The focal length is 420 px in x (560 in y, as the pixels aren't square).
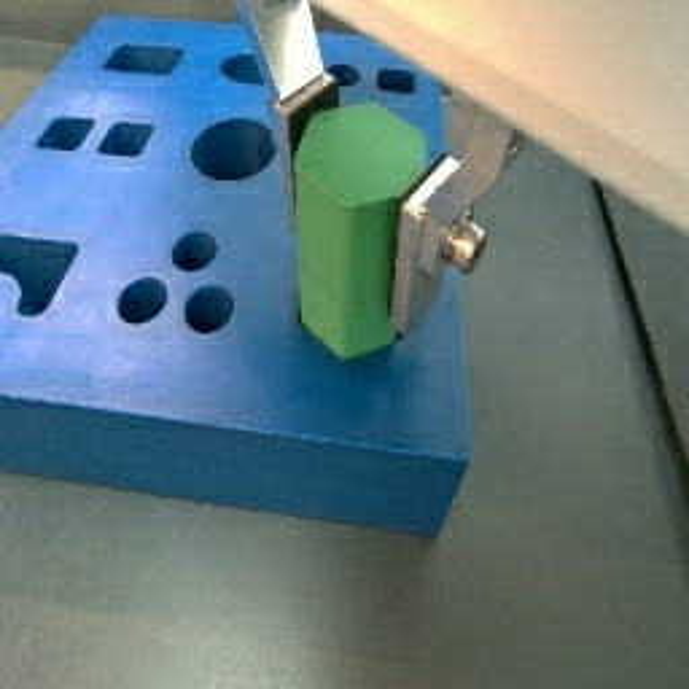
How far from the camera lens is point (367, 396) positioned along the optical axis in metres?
0.143

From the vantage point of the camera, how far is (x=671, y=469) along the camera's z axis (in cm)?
18.9

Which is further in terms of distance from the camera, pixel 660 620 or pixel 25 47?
pixel 25 47

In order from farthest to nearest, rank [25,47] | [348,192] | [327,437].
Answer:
[25,47] > [327,437] > [348,192]

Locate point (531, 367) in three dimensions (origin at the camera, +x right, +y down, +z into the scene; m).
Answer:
(0.100, 0.009, 0.214)

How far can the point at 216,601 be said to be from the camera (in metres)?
0.156

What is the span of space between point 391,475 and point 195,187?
5.27 inches

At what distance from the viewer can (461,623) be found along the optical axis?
0.155 m

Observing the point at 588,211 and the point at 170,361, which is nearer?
the point at 170,361

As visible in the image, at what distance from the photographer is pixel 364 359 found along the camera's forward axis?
151mm

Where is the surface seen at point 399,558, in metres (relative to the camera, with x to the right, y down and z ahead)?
(0.025, 0.064, 0.166)

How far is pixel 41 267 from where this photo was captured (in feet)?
0.607

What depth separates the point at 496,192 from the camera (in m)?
0.285

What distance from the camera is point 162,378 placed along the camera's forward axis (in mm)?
144

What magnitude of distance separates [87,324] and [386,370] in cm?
11.1

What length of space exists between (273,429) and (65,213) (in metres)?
0.128

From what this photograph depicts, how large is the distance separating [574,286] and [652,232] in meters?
0.045

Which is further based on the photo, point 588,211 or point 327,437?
point 588,211

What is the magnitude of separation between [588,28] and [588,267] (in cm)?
22.5

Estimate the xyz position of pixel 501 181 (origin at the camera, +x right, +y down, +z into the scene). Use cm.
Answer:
(11.5, -8.5, 29.1)

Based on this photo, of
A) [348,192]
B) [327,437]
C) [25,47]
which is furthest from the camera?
[25,47]

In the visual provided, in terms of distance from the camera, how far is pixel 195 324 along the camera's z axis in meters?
0.168

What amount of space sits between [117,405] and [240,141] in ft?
0.452
